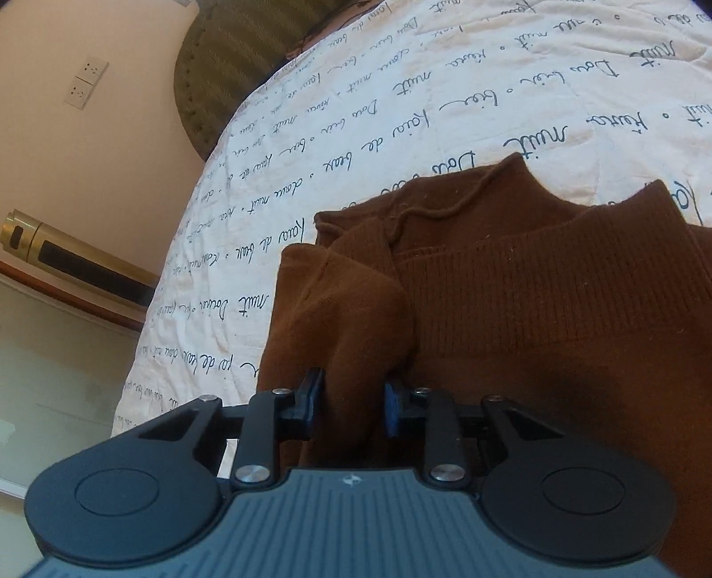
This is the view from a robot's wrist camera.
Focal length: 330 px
1. What's the distance between the surface at (x=177, y=111) and the surface at (x=189, y=383) (cm)? Number only.
89
2. Is it the surface at (x=463, y=550) or the surface at (x=573, y=103) that's farther from the camera?
surface at (x=573, y=103)
3. Okay, how far behind the surface at (x=491, y=529) does the surface at (x=491, y=266) sit (cm)? Number only.
12
4. Let me know the depth of the surface at (x=177, y=111). (in cm) Number only.
81
5. what's the real distance the surface at (x=573, y=103) to the surface at (x=224, y=225)
(in cm) Number only.
41
6. For this image, determine the depth of the surface at (x=224, y=225). (in cm) Number only.
42
7. For this image, determine the depth of the surface at (x=189, y=383). (in cm) Number only.
34
